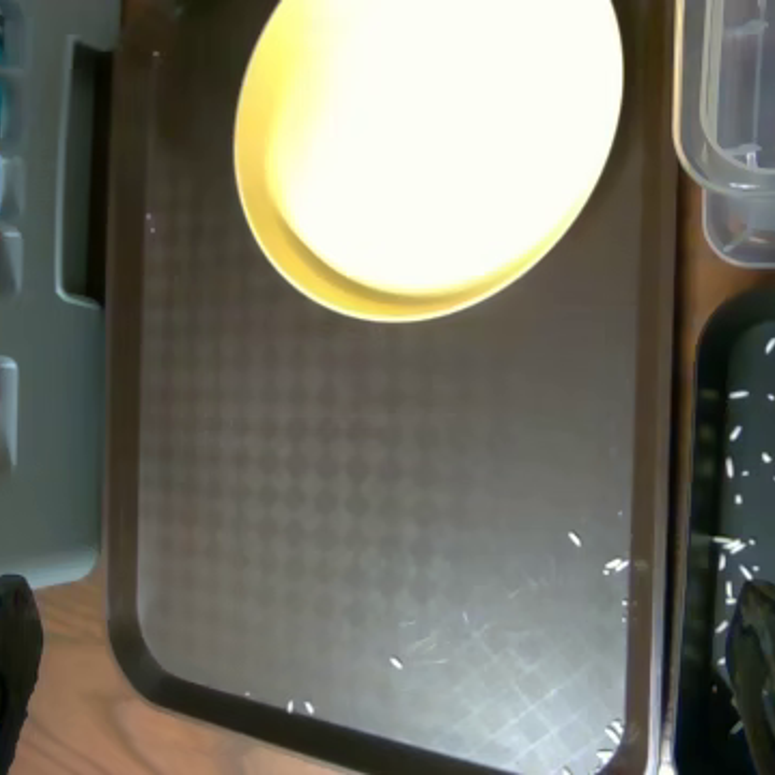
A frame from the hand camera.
| the yellow plate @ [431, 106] lateral side vs the fingertips | right |
| the yellow plate forward offset from fingertips along the approach axis (metres) | 0.274 |
| the yellow plate vert. offset from the gripper's centerline, wrist cam (metres) | 0.054 up |
